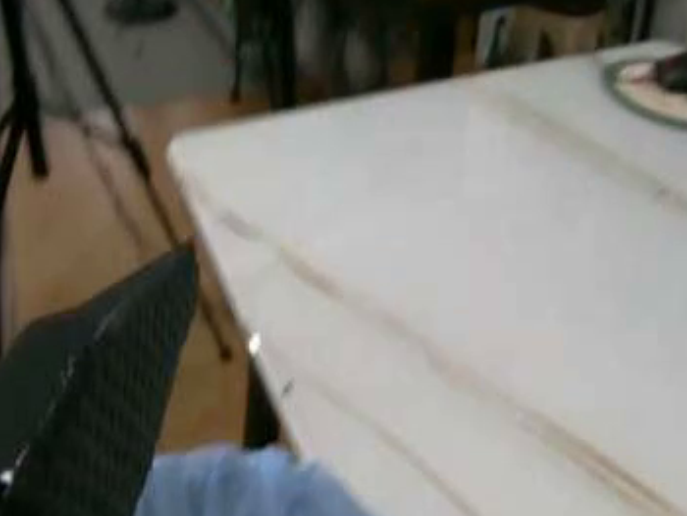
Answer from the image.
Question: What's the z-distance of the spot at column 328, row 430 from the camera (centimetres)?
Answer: Approx. 41 centimetres

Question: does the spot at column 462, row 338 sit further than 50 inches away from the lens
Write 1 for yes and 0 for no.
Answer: 0

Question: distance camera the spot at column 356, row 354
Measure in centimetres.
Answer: Approx. 46 centimetres

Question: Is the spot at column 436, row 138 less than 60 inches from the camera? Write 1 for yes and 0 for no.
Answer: 1

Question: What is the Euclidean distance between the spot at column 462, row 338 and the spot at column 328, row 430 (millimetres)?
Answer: Approx. 122 millimetres

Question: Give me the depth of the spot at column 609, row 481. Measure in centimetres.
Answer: Approx. 37 centimetres

